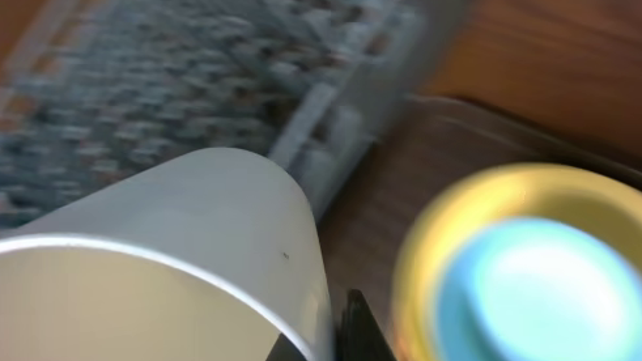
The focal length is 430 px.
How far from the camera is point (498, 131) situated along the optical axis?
33.5cm

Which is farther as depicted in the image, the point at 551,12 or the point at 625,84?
the point at 551,12

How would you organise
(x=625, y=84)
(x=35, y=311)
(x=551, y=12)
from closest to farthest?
(x=35, y=311)
(x=625, y=84)
(x=551, y=12)

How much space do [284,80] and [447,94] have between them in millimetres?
174

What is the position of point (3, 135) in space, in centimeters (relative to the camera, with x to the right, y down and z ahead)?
(-43.8, -6.2, 58.4)

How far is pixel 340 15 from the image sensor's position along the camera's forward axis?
430 mm

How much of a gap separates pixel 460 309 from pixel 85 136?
522 millimetres

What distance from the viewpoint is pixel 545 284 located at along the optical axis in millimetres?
285

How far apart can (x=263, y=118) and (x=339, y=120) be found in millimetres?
141

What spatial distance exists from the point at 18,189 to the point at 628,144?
0.68 meters

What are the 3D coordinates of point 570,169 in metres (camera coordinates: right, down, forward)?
(0.172, -0.008, 0.287)

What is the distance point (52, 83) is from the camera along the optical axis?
1.987 ft

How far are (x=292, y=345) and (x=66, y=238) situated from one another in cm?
4.0

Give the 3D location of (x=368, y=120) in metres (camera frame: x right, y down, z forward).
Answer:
(0.039, -0.050, 0.352)

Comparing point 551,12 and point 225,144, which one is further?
point 225,144

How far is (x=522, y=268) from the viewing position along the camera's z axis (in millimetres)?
294

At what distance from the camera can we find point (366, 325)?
0.08 m

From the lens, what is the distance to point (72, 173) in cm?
56.4

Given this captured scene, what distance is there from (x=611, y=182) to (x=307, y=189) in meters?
0.21

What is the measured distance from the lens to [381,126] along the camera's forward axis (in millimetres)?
366

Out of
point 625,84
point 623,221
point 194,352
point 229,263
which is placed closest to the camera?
point 229,263

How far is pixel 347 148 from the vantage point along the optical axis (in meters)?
0.35

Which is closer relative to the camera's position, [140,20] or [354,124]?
[354,124]
